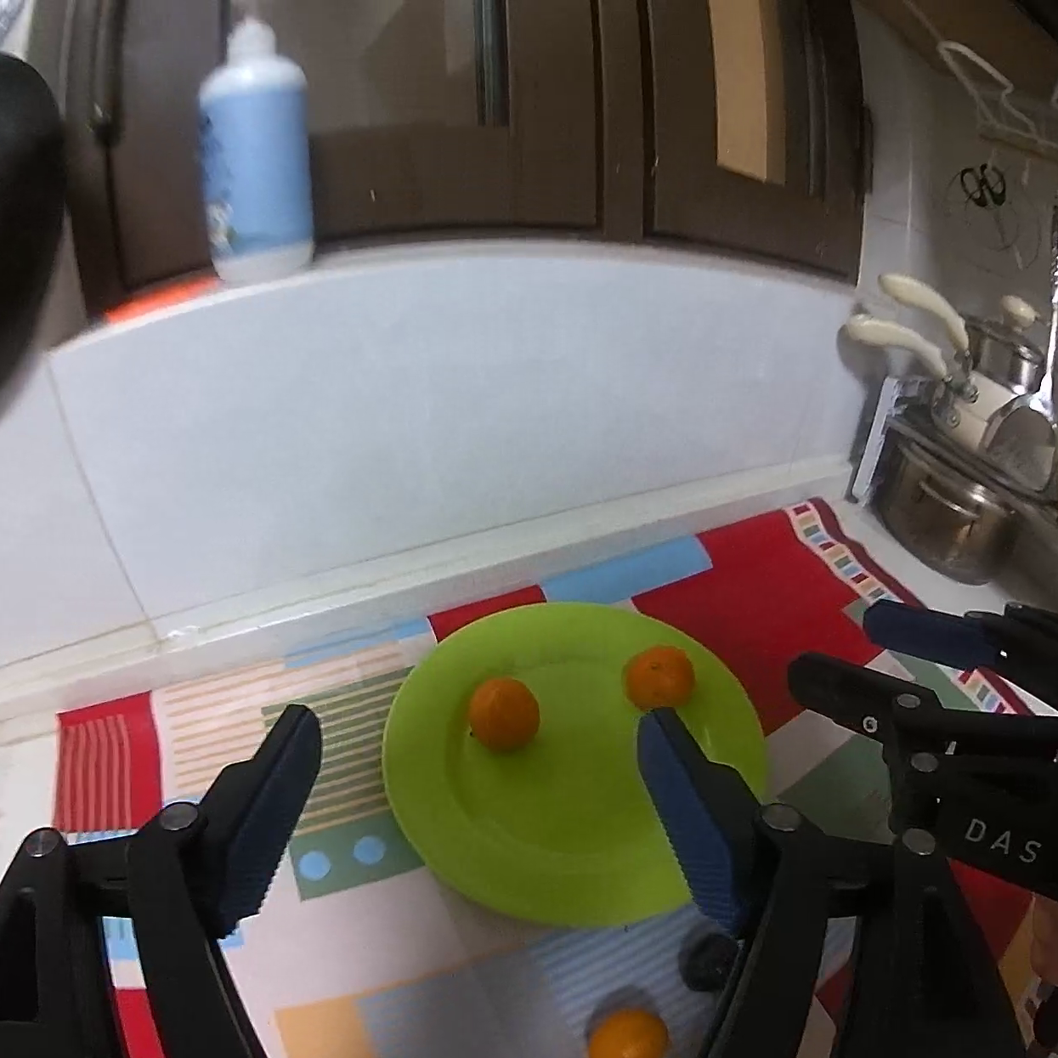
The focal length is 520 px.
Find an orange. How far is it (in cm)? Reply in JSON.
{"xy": [501, 715], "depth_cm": 27.5}
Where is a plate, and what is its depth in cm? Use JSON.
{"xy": [549, 830], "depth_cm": 24.8}
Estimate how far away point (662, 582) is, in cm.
39.9
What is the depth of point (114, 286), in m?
0.23
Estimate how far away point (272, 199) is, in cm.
19.8
